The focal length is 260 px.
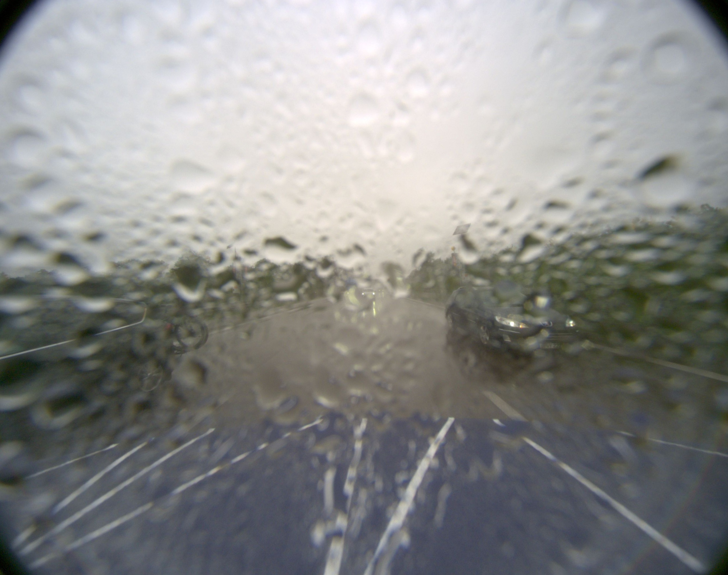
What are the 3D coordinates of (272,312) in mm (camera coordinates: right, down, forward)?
(-7197, 1686, 19791)

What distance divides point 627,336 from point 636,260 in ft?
12.9

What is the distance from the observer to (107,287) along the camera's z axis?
18.2 metres

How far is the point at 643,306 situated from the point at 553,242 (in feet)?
145

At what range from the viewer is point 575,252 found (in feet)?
118

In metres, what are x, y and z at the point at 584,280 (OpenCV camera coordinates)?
(7.05, -0.30, 8.24)

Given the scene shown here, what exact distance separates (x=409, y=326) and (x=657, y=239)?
30.7m

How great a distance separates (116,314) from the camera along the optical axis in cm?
359

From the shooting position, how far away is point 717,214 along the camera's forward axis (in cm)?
2114

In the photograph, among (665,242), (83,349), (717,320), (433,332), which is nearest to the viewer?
(83,349)

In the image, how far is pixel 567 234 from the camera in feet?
131

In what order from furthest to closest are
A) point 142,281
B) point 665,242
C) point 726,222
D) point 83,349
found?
point 665,242 → point 726,222 → point 142,281 → point 83,349

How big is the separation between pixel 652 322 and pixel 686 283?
1.05m

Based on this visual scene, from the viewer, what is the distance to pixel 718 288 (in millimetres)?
4725

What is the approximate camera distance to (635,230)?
1207 inches

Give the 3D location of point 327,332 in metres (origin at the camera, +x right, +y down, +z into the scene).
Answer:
(-1.46, 1.61, 9.84)

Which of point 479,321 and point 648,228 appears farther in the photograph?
point 648,228

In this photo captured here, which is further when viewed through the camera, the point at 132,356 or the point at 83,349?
the point at 132,356

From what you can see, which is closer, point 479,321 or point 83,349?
point 83,349

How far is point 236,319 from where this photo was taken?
15.4m

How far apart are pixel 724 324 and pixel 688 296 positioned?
915mm

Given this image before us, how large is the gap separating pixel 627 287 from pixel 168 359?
36.0 ft

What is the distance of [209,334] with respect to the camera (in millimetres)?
5255
